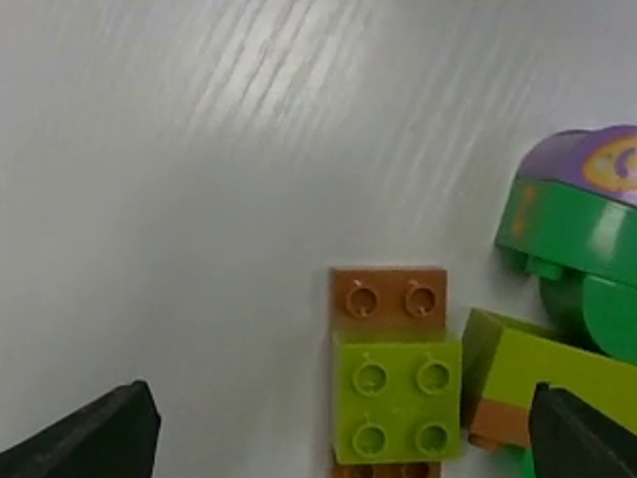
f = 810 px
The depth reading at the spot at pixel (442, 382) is 20 centimetres.
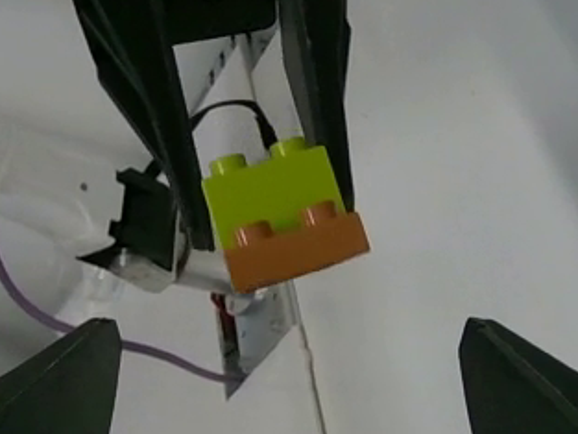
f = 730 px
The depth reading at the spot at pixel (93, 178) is 56 centimetres.
